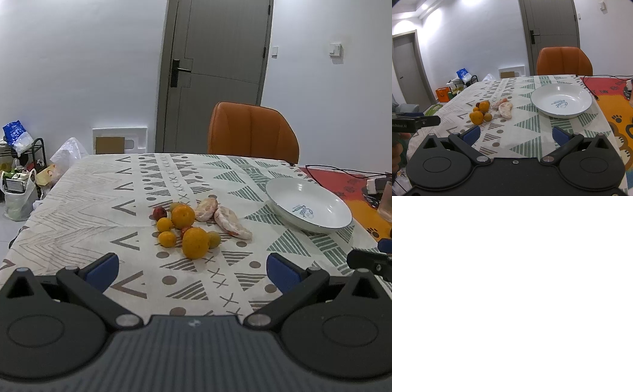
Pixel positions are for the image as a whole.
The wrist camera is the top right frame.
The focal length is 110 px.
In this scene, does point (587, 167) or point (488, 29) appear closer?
point (587, 167)

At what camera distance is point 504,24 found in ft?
4.96

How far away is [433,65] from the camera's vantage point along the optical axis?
2.06m

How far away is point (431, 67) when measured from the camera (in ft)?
6.88

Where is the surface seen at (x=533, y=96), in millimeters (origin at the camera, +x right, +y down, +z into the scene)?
(60, -11, 373)

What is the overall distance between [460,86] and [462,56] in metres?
0.61

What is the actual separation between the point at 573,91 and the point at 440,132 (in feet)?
1.65

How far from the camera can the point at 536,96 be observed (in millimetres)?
385

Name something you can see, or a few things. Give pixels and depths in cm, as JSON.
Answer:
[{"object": "white plate", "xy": [544, 90], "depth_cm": 41.4}]

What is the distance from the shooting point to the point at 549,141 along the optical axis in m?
0.24

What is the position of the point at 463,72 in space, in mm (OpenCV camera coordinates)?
(-993, -510, 1923)

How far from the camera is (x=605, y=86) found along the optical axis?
1.430 feet

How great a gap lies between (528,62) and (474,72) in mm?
1028

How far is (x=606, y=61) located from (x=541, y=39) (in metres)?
1.05

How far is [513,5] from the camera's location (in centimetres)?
132.3

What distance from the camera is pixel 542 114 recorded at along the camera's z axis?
0.33 m

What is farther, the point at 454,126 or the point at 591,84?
the point at 591,84

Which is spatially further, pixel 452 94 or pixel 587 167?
pixel 452 94
